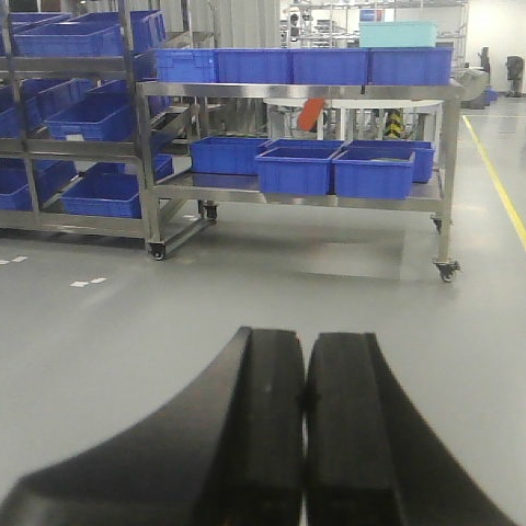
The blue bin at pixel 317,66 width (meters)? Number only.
0.136
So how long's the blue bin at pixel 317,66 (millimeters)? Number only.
307
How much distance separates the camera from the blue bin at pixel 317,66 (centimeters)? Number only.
219.3
